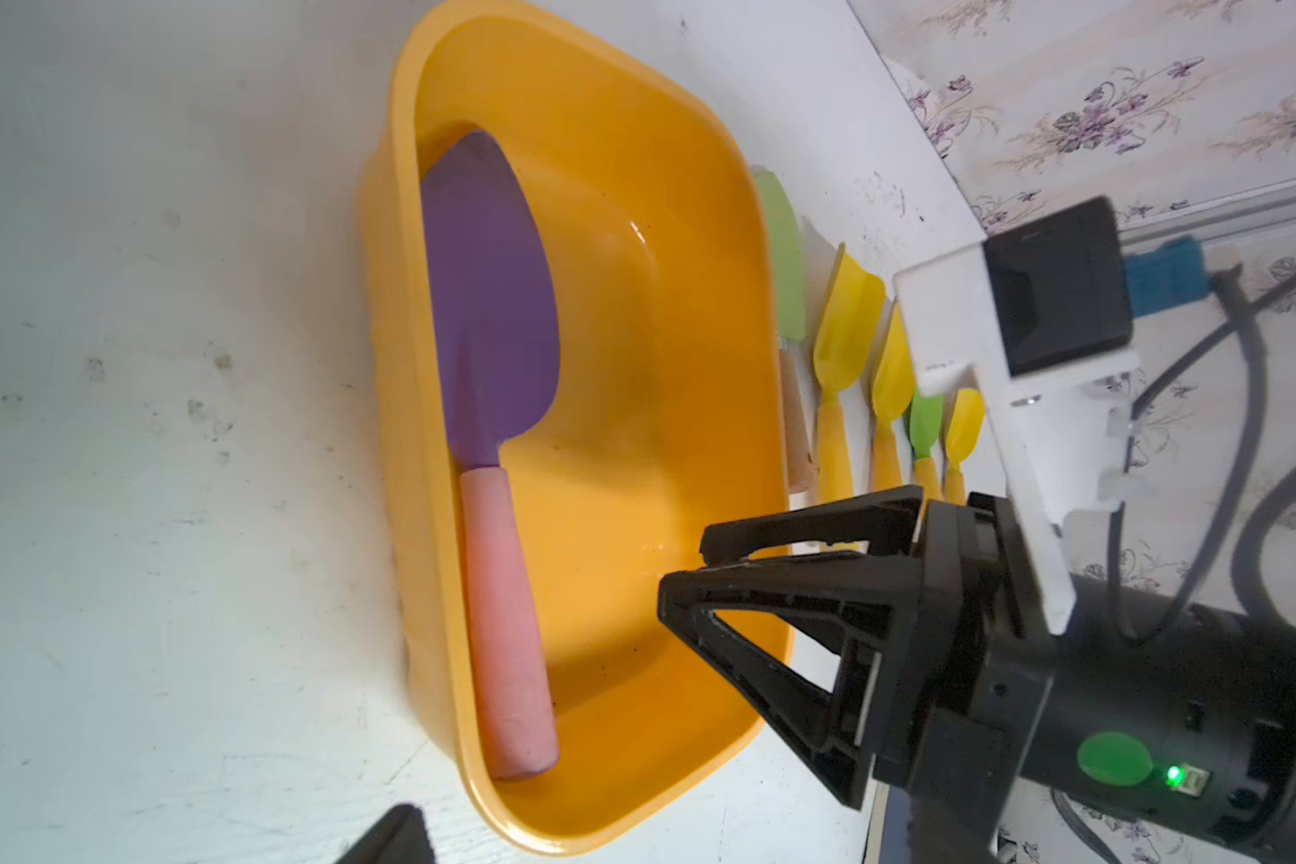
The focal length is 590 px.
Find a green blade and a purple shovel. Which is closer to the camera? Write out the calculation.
Green blade: at (921, 443), depth ≈ 54.2 cm
Purple shovel: at (490, 275), depth ≈ 22.3 cm
Compare the depths: 22.3 < 54.2
Closer: purple shovel
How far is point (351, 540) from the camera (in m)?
0.20
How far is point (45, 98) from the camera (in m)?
0.15
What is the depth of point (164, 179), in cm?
16.5
